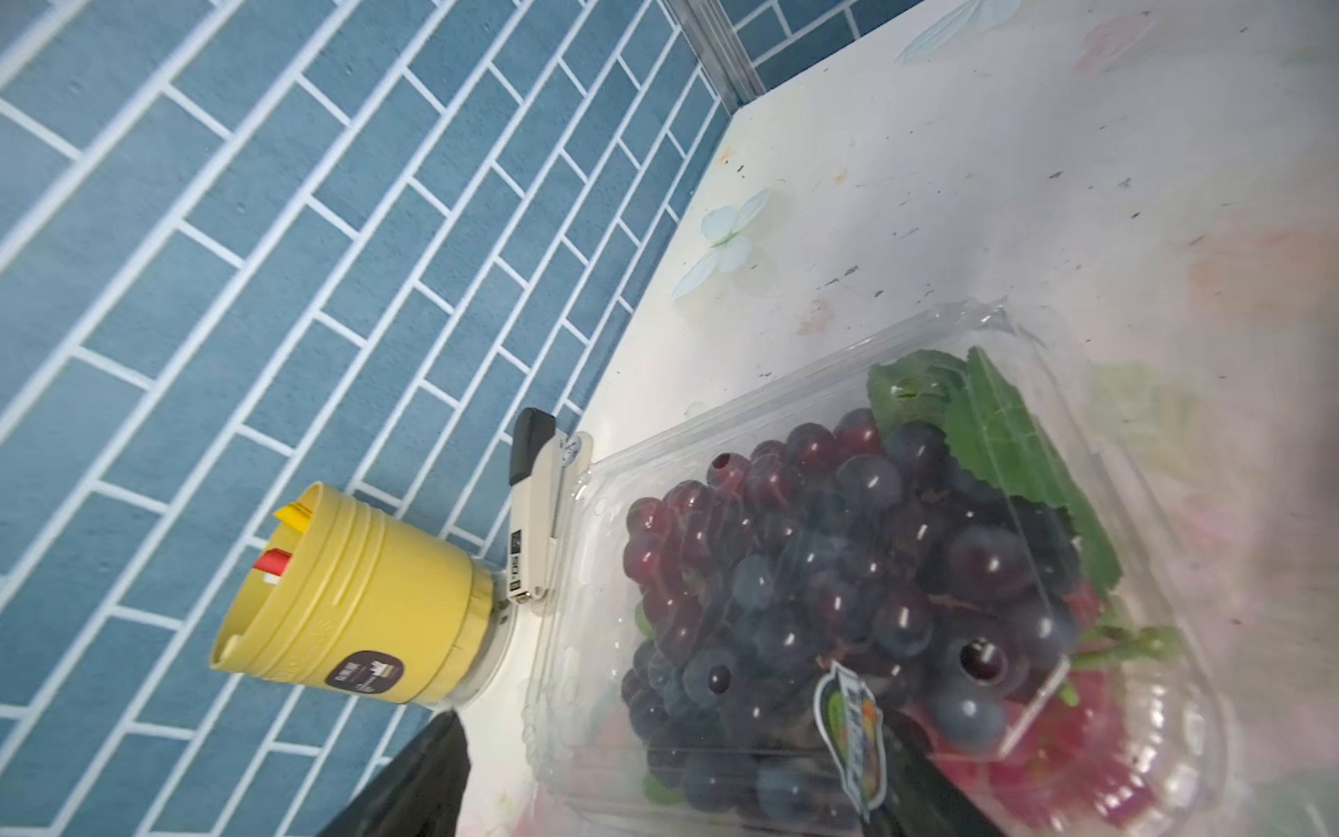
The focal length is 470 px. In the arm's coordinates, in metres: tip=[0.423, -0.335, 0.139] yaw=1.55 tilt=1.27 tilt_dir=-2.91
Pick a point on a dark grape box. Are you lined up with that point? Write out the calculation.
Dark grape box: at (862, 629)
Where the gripper would land if it went straight down: (761, 750)
Offset right in the picture ≈ 0.033 m
Offset up in the picture ≈ 0.022 m
Picture right, in the arm's axes = (cos(yaw), sin(yaw)) = (cos(1.55), sin(1.55)) = (0.021, 1.000)
Picture up, in the arm's axes = (-sin(yaw), cos(yaw)) = (-1.000, 0.021)
Move = offset right * picture right + offset up * picture up = 0.033 * (0.021, 1.000) + 0.022 * (-1.000, 0.021) = (-0.021, 0.033) m
Target = tip + move = (0.423, -0.335) + (-0.021, 0.033) = (0.402, -0.302) m
Distance to move = sqrt((-0.021)^2 + 0.033^2) = 0.039 m
Lined up (within 0.02 m)? 0.039 >= 0.02, so no
